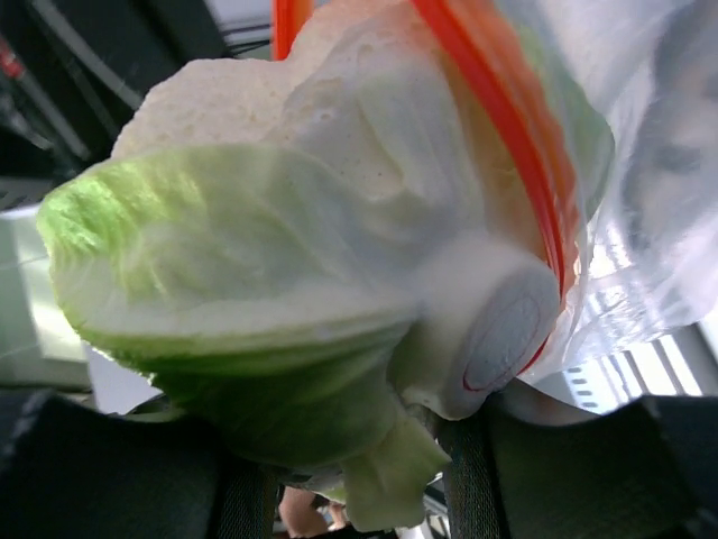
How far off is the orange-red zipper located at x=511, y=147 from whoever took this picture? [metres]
0.089 metres
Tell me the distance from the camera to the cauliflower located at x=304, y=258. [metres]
0.069 metres
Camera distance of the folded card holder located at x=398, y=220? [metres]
The camera can't see the folded card holder from here.
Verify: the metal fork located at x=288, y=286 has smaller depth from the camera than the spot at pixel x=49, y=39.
There isn't a metal fork in this view.
